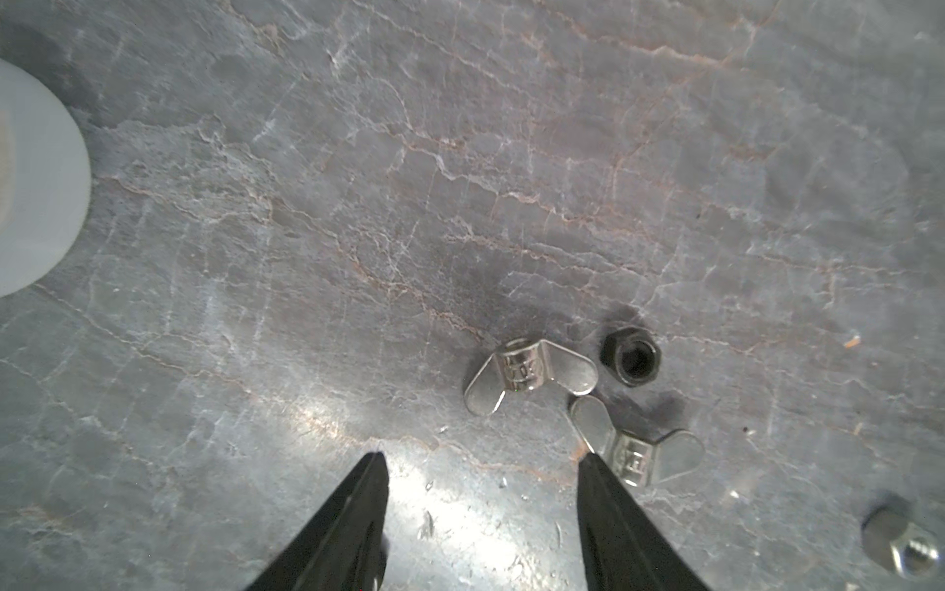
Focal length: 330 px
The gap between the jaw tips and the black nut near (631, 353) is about 87 mm.
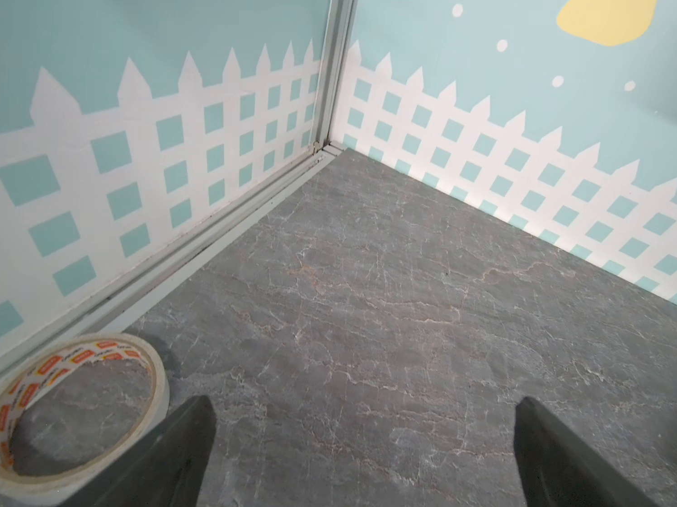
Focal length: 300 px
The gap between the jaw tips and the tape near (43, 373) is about 236 mm.
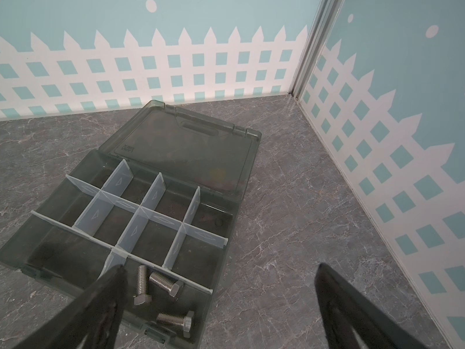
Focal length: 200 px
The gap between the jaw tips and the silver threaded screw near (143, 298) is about 232 mm.
